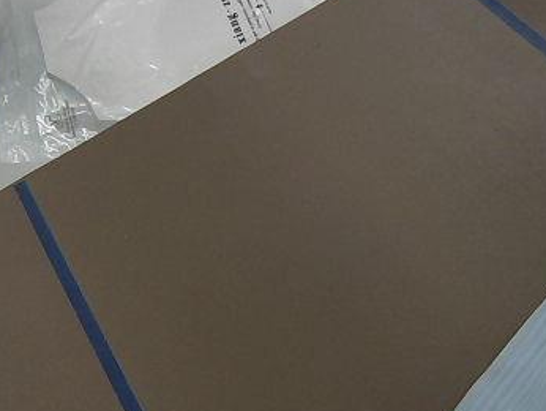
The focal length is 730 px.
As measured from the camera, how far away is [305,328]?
0.49 m

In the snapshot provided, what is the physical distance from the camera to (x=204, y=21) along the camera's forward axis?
0.80 m

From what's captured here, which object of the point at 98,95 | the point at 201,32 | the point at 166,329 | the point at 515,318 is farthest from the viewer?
the point at 201,32

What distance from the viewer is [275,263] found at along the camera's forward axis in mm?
517

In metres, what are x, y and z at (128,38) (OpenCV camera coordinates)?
(-0.153, -0.176, 0.789)

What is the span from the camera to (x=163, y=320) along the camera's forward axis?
0.51m

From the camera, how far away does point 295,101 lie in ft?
1.94

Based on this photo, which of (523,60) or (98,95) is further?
(98,95)

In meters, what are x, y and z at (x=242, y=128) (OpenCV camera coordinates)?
(-0.024, -0.060, 0.585)

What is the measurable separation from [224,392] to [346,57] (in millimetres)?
290

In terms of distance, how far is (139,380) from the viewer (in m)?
0.49

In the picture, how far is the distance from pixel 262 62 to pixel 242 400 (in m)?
0.29

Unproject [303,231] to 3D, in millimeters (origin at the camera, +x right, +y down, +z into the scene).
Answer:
(22, 19, 526)

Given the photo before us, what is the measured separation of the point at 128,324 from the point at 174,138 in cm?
16.0

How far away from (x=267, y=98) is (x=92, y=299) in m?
0.21

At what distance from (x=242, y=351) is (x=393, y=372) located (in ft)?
0.33

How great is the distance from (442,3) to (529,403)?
13.38 inches

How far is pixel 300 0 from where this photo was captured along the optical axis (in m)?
0.79

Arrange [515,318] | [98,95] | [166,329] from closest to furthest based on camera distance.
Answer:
[515,318] < [166,329] < [98,95]

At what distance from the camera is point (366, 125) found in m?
0.56

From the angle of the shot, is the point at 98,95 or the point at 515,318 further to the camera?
the point at 98,95

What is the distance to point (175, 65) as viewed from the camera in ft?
2.51
